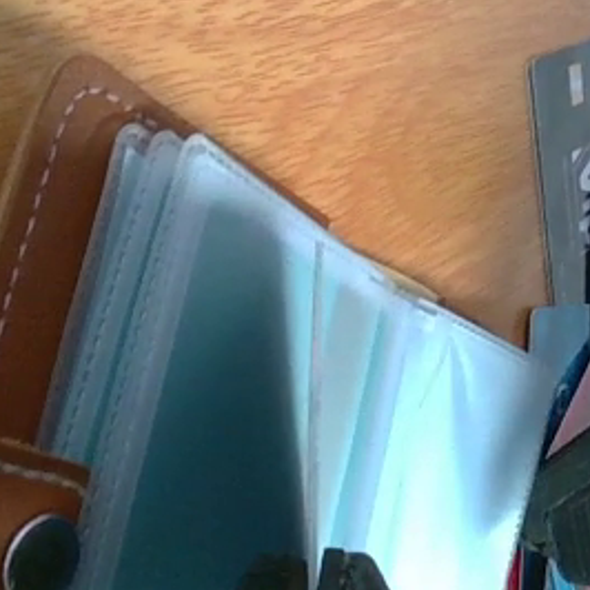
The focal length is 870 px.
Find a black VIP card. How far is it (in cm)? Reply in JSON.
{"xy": [571, 107], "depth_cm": 23.7}
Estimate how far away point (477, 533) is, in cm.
17.7
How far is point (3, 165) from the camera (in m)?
0.103
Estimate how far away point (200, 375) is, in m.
0.112
